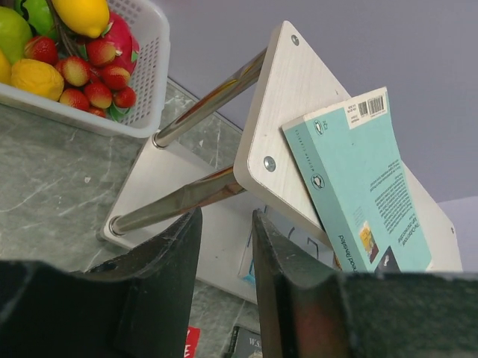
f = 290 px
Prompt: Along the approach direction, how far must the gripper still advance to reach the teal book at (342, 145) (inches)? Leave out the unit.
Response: 3.7

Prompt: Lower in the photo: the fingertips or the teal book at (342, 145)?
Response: the fingertips

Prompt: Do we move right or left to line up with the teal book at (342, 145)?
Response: right

